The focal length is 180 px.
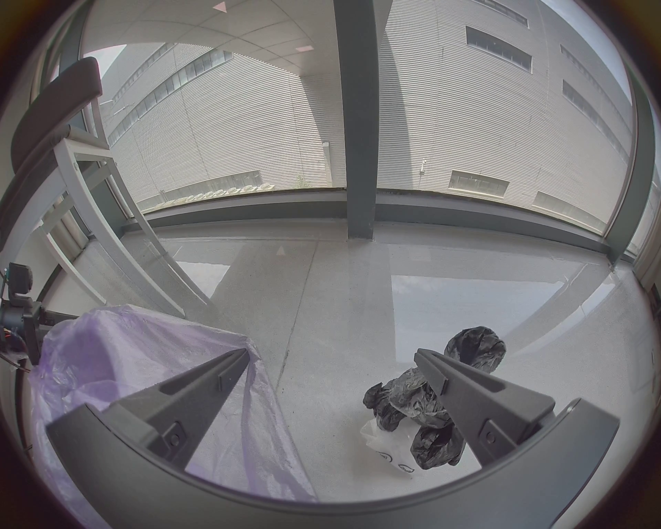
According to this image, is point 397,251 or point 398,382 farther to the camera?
point 397,251

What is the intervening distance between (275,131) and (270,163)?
4.15 inches

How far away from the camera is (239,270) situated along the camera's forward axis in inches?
16.37

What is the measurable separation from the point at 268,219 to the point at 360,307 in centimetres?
42.2

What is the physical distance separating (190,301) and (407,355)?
47.4 cm

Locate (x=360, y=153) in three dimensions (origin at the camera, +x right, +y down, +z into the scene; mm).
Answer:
(59, -216, 309)

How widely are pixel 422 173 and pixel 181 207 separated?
37.61 inches

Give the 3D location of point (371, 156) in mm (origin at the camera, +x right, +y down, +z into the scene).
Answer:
(80, -210, 309)

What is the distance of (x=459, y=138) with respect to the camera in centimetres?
35.4

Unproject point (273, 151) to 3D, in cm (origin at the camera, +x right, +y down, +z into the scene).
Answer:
(-17.4, -34.7, 47.8)

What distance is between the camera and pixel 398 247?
0.42 m

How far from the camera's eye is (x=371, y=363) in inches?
9.83

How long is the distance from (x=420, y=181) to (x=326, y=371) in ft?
1.78

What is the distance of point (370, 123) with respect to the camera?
26.4 centimetres

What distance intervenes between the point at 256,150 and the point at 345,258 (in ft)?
1.44

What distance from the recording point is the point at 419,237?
44.0 cm

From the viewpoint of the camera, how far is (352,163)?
0.33 m

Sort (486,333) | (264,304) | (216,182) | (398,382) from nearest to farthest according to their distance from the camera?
(486,333)
(398,382)
(264,304)
(216,182)

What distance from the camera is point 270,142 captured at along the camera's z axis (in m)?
0.46

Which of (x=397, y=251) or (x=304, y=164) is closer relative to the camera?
(x=397, y=251)

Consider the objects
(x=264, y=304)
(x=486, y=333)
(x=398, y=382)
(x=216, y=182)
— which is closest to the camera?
(x=486, y=333)

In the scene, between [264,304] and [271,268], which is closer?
[264,304]

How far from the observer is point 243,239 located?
505 millimetres
